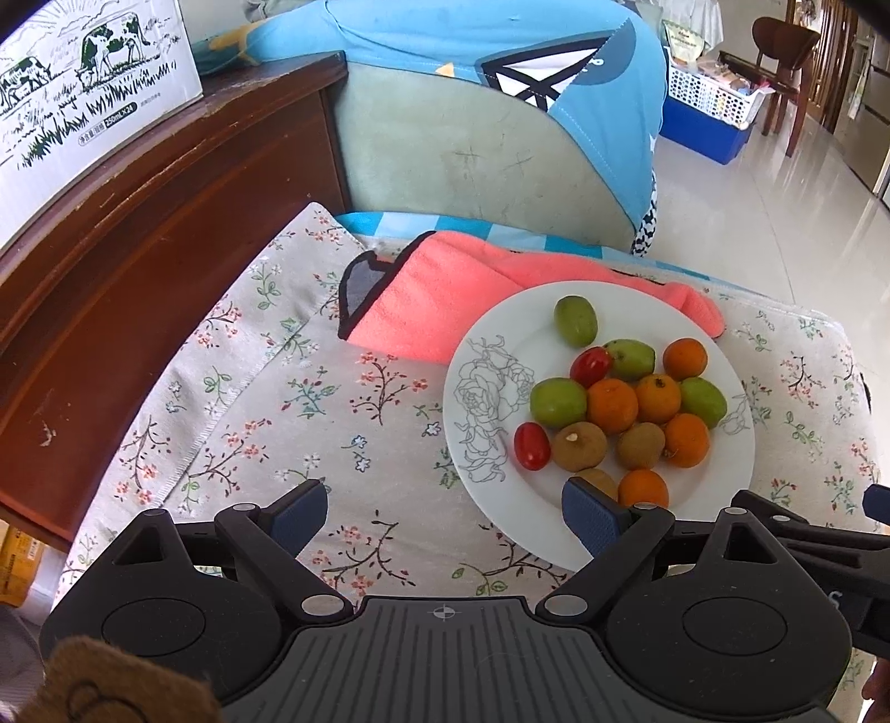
<question>left or right: which way does the white plate located at 514,347 go to reach the dark wooden headboard located at 103,295?</question>
<answer>left</answer>
<question>Which horizontal direction does the dark wooden headboard located at 103,295 take toward the small red tomato located at 529,440 in this image, right or left?</question>
<answer>right</answer>
<question>to bring the pink cloth located at 449,280 to the dark wooden headboard located at 103,295, closer to camera or farther from camera?</question>
<answer>closer</answer>
<question>Someone wants to drag the dark wooden headboard located at 103,295 to the pink cloth located at 449,280. Do they drag it right or left in the picture?</question>
<answer>right</answer>
<question>Vertically in the image, from the small red tomato located at 529,440 to the pink cloth located at 449,280: up or down?</question>
<answer>up</answer>
